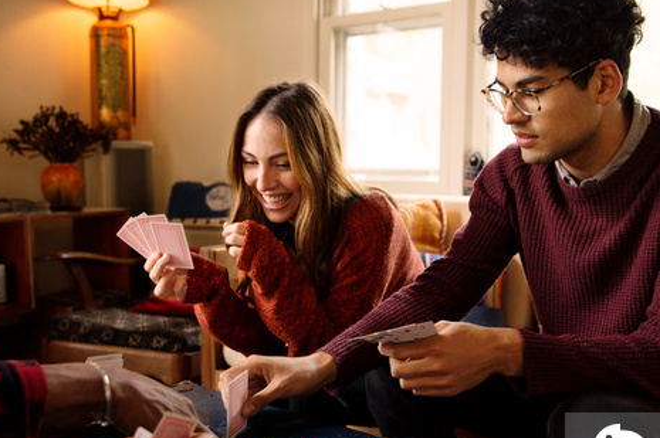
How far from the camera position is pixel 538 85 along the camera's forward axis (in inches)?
59.5

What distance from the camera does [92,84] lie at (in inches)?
166

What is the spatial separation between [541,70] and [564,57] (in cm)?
5

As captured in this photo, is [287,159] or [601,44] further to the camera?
[287,159]

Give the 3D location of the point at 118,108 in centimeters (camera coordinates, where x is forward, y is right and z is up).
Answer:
(405, -123, 64)

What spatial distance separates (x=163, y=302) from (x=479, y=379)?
79.8 inches

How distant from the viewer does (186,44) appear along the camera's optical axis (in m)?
4.02

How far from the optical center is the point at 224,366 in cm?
267

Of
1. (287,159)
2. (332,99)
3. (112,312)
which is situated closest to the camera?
(287,159)

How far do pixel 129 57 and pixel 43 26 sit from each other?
49 cm

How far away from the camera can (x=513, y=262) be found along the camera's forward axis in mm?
2352

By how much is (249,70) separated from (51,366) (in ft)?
9.46

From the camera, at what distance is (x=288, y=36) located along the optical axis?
3.62m

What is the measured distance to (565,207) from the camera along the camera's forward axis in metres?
1.59

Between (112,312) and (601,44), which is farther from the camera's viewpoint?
(112,312)

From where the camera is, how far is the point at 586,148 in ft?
4.97

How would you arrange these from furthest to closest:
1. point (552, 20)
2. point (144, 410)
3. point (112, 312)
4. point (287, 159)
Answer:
point (112, 312) → point (287, 159) → point (552, 20) → point (144, 410)

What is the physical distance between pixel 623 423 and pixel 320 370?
0.58 meters

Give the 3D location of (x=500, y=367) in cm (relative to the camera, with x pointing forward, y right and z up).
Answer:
(125, 31, -27)

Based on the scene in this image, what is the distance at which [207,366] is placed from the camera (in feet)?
8.38

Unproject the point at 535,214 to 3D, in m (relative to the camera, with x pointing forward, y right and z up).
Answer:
(1.64, 0.49, 0.01)

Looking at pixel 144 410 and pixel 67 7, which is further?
pixel 67 7

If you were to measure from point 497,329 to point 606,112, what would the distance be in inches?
22.9
